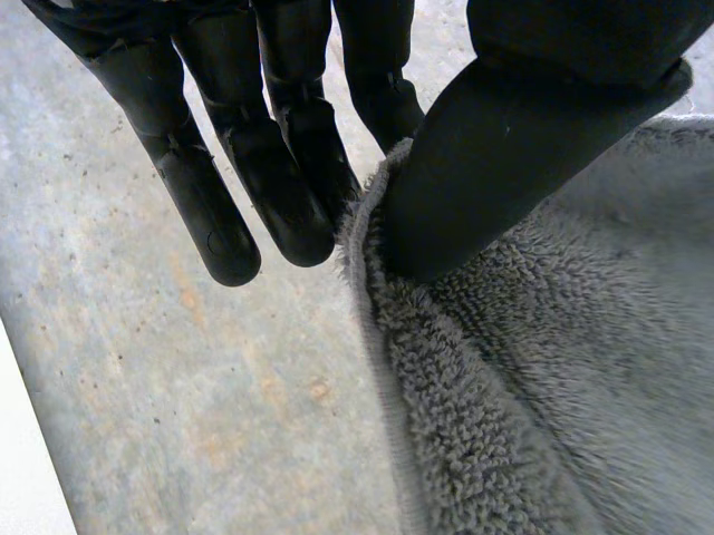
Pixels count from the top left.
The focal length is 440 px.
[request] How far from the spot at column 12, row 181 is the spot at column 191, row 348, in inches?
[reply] 13.4 in
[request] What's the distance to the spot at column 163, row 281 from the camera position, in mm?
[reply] 567 mm
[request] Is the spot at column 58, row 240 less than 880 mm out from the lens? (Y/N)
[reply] Y
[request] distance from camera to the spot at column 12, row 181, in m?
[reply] 0.587 m
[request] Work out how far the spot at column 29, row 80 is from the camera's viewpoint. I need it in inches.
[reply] 24.6 in
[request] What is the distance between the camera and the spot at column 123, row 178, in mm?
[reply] 595 mm
